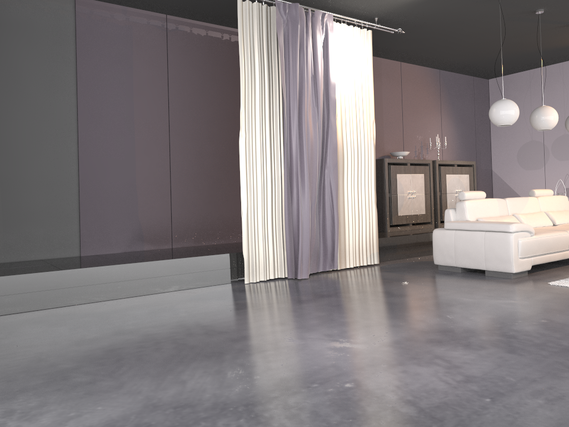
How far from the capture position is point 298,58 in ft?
16.8

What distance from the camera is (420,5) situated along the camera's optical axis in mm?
5639

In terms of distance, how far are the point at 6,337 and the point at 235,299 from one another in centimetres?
169

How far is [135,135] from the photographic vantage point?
545cm

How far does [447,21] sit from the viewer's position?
6210 mm

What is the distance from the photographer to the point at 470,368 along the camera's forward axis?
7.71 ft

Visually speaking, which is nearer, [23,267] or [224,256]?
[23,267]

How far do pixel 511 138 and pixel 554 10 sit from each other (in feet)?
11.6

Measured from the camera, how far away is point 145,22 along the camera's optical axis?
5.55 meters

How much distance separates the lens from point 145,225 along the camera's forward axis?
5478 mm

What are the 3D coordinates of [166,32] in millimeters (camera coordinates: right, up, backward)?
(-1366, 1811, -5694)

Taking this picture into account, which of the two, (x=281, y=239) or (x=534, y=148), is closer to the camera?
(x=281, y=239)

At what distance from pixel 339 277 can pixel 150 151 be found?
2.51 m

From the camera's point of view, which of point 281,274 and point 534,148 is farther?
point 534,148

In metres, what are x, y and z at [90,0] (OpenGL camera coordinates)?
(-2.06, 2.00, -5.21)

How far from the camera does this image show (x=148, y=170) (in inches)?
217

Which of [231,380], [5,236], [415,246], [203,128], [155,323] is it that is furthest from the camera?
[415,246]

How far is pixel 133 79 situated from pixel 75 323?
2.95m

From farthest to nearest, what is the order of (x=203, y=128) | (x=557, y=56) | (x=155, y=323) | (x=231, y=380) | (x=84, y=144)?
(x=557, y=56), (x=203, y=128), (x=84, y=144), (x=155, y=323), (x=231, y=380)

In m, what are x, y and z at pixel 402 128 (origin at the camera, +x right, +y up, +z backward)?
(1.92, 0.98, -7.99)

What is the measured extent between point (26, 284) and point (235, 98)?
10.9 feet

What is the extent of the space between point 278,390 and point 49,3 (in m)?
4.62

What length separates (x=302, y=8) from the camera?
520cm
